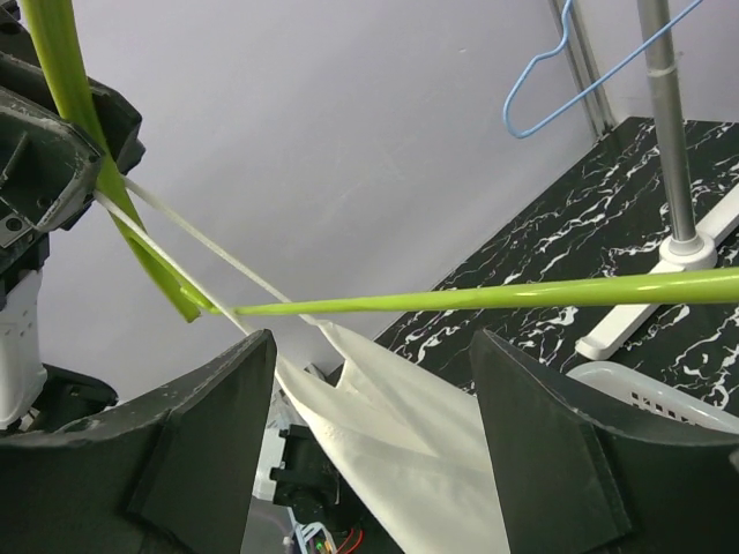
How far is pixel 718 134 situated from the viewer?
677mm

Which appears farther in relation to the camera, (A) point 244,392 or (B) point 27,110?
(B) point 27,110

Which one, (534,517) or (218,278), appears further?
(218,278)

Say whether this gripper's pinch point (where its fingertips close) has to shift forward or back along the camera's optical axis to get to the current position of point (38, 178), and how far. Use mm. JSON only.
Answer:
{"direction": "forward", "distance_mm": 20}

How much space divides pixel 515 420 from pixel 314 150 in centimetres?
65.0

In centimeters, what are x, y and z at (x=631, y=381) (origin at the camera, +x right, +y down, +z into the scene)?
(22.2, 8.6, 38.7)

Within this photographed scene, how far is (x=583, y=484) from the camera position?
0.226 feet

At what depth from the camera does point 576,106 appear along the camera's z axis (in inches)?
33.56

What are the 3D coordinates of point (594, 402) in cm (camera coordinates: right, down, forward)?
(4.2, 2.3, 8.5)

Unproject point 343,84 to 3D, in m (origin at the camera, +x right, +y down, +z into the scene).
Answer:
(-0.046, -0.296, 0.676)

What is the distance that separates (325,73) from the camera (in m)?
0.660

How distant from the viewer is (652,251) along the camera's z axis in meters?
0.596

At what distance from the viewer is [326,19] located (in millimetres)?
634

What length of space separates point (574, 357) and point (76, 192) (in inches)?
21.13

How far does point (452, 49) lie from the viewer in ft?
2.361

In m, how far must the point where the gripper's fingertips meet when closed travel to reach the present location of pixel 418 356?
0.564

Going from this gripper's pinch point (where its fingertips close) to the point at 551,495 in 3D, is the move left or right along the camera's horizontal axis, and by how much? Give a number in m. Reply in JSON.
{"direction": "right", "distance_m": 0.034}

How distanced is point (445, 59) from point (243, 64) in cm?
31.7

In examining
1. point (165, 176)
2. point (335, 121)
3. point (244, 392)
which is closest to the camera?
point (244, 392)

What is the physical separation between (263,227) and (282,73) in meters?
0.227

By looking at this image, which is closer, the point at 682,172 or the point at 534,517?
the point at 534,517

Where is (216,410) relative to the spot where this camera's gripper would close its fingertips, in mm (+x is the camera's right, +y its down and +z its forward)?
(-32, 8, -52)

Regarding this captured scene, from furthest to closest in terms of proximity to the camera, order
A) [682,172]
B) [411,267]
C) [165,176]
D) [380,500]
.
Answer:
[411,267] → [165,176] → [682,172] → [380,500]

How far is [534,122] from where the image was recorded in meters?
0.829

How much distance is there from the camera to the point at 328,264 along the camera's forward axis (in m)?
0.775

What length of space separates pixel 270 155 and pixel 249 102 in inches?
3.07

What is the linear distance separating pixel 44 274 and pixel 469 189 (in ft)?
2.240
